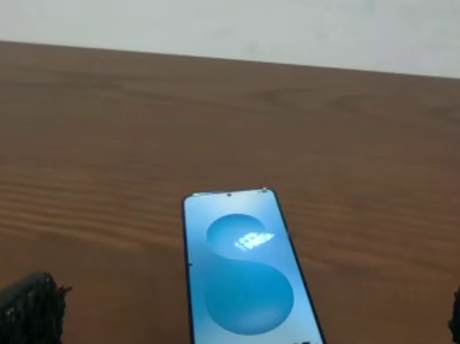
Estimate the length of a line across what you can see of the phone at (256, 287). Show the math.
Physical size ≈ 7.4 cm
Endpoints: (188, 293), (305, 283)
Size in pixels = √((305 - 188)² + (293 - 283)²) = 117 px
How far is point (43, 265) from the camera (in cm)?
30.7
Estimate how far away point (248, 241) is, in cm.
32.6
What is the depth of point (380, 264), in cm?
32.4
